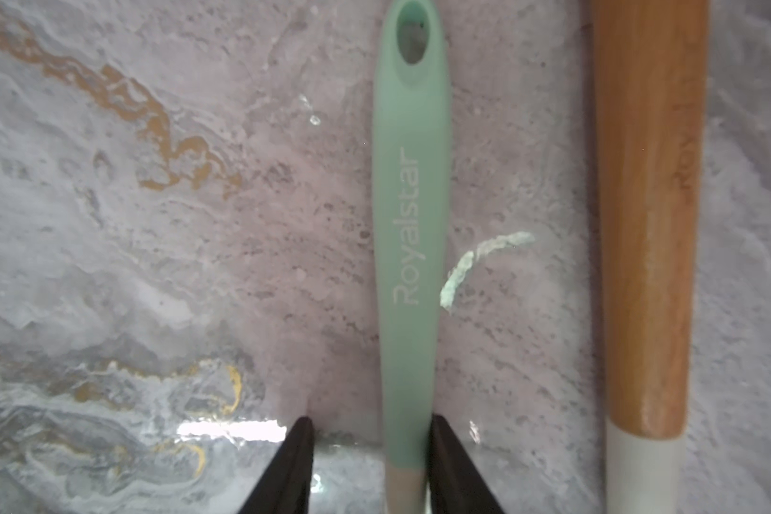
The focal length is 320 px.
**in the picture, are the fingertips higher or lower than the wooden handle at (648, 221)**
lower

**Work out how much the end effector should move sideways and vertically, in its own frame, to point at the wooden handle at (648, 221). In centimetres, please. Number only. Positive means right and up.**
+6.6, +6.1

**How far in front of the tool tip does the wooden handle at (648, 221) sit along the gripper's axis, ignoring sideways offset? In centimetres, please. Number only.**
0.8

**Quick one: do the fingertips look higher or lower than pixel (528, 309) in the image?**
lower

